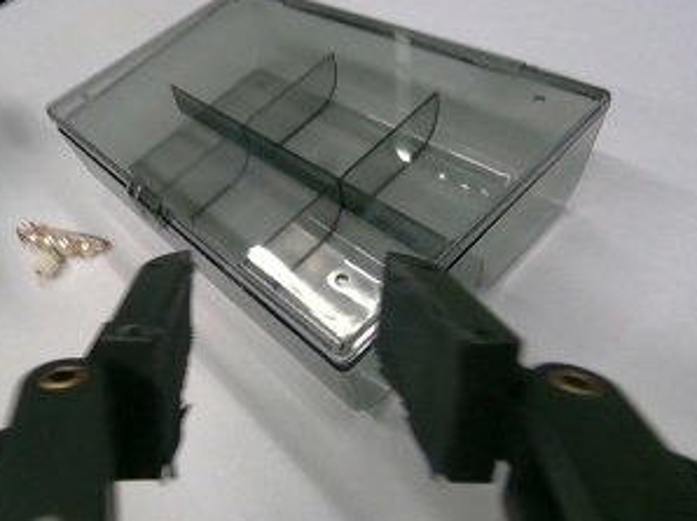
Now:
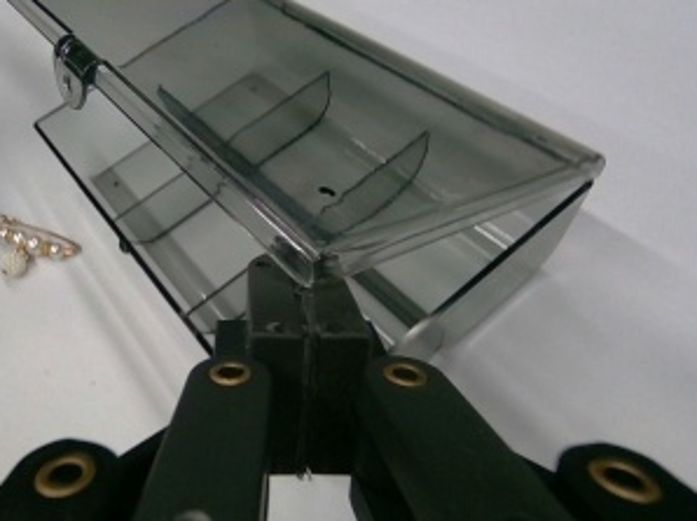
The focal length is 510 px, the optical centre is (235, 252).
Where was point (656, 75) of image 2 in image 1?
[648, 25]
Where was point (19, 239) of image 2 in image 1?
[50, 241]
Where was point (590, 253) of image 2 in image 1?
[610, 188]
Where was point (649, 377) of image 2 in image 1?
[687, 292]
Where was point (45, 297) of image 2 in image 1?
[80, 292]
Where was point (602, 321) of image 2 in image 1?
[632, 247]
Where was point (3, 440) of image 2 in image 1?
hidden
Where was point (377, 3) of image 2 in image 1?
out of view
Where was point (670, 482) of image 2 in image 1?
on the gripper
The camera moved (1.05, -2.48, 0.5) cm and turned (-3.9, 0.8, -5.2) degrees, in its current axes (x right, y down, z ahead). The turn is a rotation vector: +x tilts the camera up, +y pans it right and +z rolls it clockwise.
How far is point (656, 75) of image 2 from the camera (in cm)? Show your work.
In image 1: (648, 25)
Lens distortion: small
Without the rotation = (648, 25) rotated by (3.9, -0.8, 5.2) degrees = (669, 24)
Shift in y = 24 - 75 = -51 px
Pixels from centre = 24 - 252 = -228 px
Depth = (focal length × move down - pixels from centre × move ahead) / shift = (510 × (-2.48) - (-228) × 0.5) / (-51) = (-1264.8 - (-114)) / (-51) = -1150.8 / (-51) = 22.6 cm
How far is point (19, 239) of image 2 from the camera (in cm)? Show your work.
In image 1: (50, 241)
Lens distortion: small
Without the rotation = (50, 241) rotated by (3.9, -0.8, 5.2) degrees = (44, 189)
Shift in y = 189 - 239 = -50 px
Pixels from centre = 189 - 252 = -63 px
Depth = (focal length × move down - pixels from centre × move ahead) / shift = (510 × (-2.48) - (-63) × 0.5) / (-50) = (-1264.8 - (-31.5)) / (-50) = -1233.3 / (-50) = 24.7 cm
